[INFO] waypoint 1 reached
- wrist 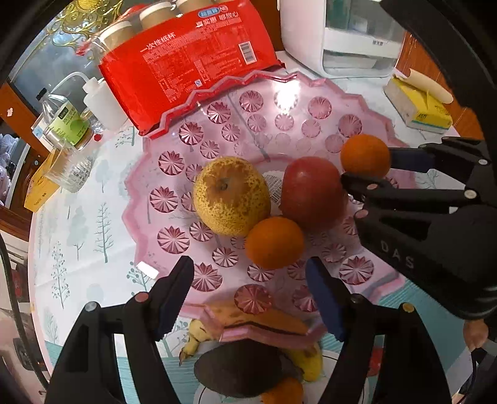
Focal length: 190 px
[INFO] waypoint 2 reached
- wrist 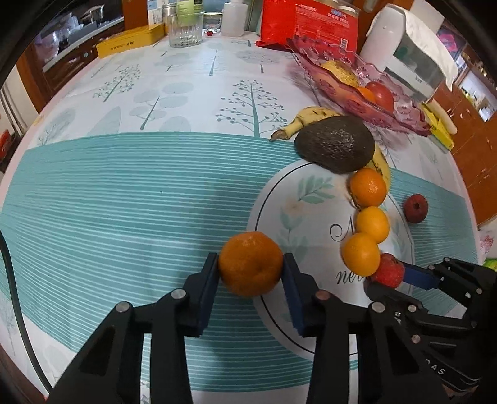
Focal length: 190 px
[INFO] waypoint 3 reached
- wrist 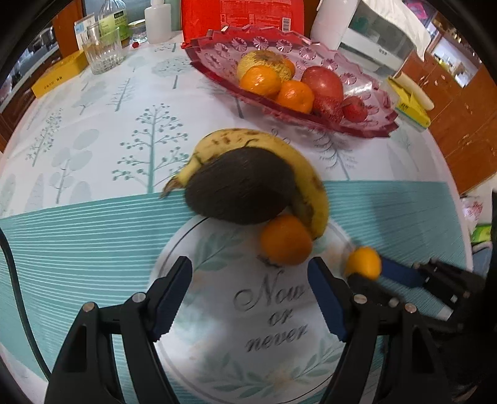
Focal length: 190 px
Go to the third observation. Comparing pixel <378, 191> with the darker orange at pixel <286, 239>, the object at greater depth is pixel <378, 191>.
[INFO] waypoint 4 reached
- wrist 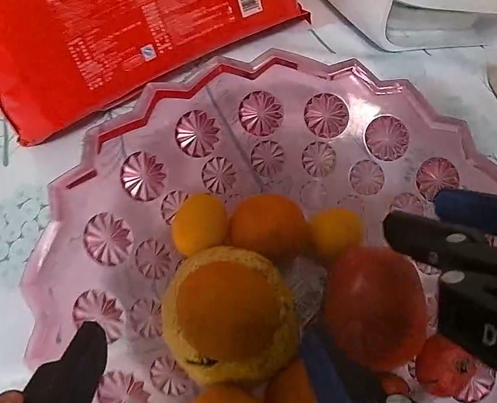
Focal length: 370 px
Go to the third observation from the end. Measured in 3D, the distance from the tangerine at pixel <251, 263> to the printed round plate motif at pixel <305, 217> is 0.079 m.
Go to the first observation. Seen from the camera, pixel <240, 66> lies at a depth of 0.249 m.
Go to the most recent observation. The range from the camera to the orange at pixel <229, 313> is 0.151 m.
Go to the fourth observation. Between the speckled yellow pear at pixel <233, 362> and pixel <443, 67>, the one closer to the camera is the speckled yellow pear at pixel <233, 362>.
